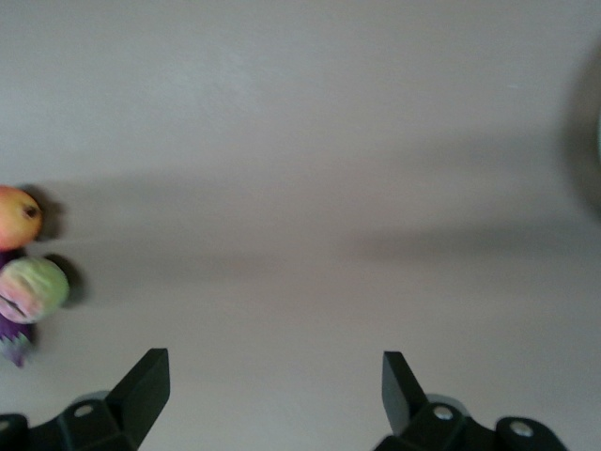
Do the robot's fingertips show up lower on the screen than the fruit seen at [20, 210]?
Yes
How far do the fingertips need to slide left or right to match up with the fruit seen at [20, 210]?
Left 0.312 metres
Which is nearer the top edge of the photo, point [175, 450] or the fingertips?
The fingertips
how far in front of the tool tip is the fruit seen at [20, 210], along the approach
0.260 metres
